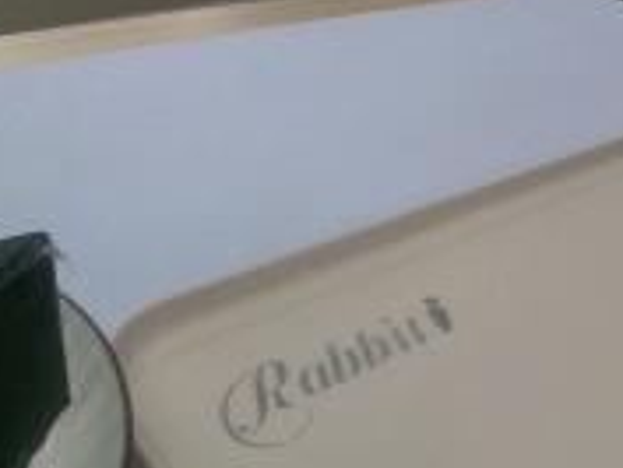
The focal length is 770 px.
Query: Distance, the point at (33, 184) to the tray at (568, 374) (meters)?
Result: I'd say 0.236 m.
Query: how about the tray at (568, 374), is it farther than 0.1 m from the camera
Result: Yes
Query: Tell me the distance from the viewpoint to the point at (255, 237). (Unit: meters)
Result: It's about 0.324 m away.
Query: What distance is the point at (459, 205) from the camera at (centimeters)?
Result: The point at (459, 205) sits about 34.4 cm away.
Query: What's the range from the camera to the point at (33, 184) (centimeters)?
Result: 34.0 cm or so.
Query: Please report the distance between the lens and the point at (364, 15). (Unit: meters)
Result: Depth: 0.565 m.
